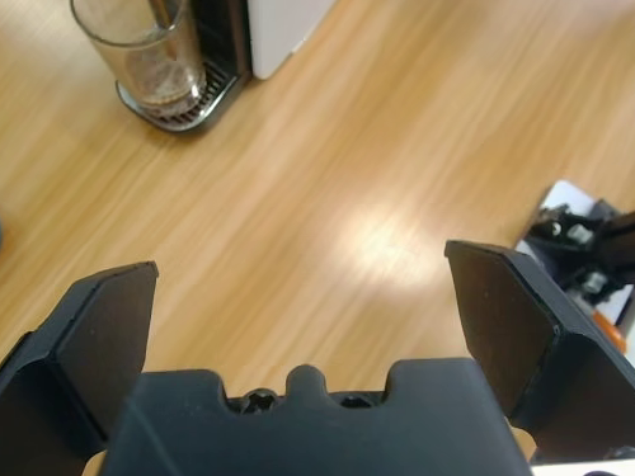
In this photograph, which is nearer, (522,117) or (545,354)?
(545,354)

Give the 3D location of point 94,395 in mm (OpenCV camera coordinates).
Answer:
(-51, 35, 80)

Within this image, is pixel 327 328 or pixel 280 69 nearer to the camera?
pixel 327 328

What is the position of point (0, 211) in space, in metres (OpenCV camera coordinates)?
(-0.265, -0.023, 0.311)

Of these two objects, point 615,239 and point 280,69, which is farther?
point 280,69

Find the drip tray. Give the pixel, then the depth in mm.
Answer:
(197, 102), 325 mm

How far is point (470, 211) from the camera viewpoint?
14.15 inches

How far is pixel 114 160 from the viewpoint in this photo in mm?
333

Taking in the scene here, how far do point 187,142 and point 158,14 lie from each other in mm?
97

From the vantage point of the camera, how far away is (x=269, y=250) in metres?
0.33

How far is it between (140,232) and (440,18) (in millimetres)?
353

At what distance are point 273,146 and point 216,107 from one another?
0.06m

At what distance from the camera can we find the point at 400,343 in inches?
12.69

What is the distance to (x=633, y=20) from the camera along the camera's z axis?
1.429 feet

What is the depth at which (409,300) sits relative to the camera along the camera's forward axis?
0.33 metres

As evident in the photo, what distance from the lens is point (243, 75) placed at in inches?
13.44

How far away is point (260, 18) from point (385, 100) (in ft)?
0.45

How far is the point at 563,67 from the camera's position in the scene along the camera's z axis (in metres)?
0.41

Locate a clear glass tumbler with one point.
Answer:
(144, 37)
